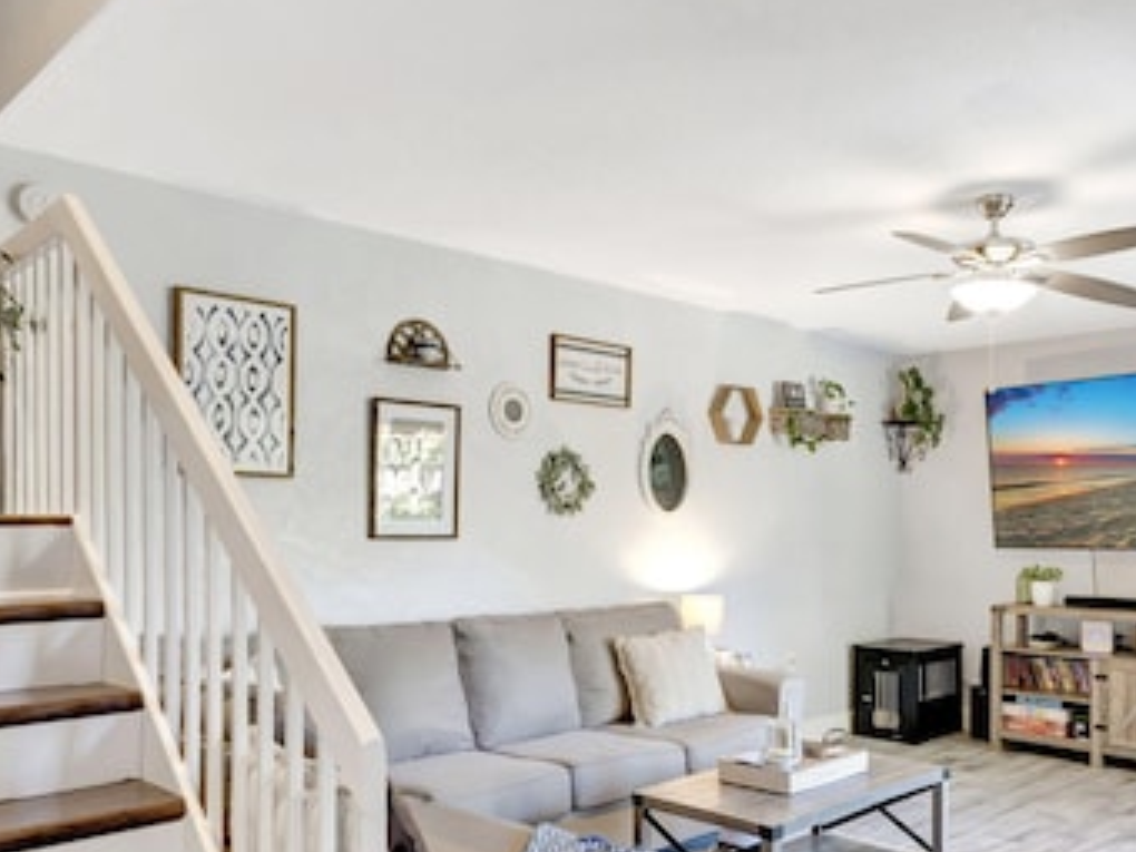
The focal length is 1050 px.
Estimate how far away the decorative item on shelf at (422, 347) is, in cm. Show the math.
Endpoints: (383, 356), (460, 363)
True span ≈ 32.6 cm
Apparent span = √((460 − 383)² + (363 − 356)²) = 77 px
Depth = focal length × true span ÷ apparent span = 1050 × 32.6 ÷ 77 = 444.5 cm
